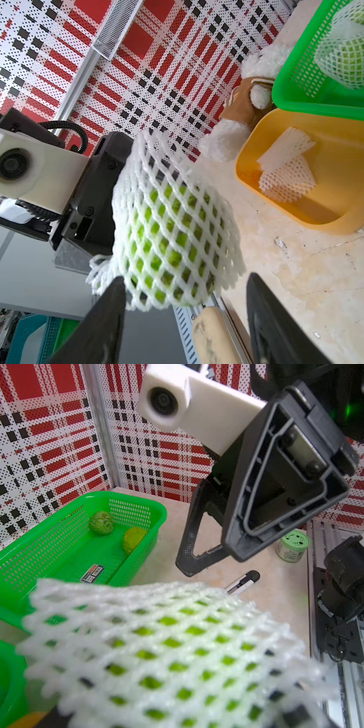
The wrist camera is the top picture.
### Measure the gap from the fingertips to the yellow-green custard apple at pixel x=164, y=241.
Close to 1.0 in.

